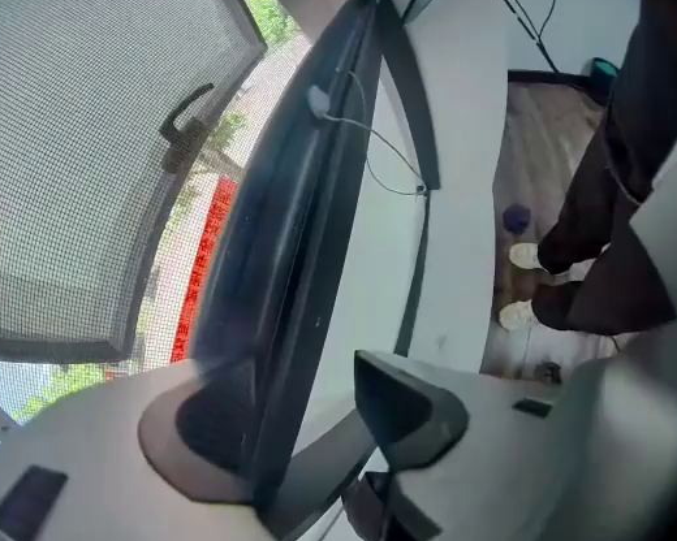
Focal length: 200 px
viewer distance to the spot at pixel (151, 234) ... 0.237 metres
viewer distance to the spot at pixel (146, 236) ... 0.233 metres
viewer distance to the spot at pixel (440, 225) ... 0.871 metres
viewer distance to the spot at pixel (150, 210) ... 0.234 metres
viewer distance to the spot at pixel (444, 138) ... 0.602 metres
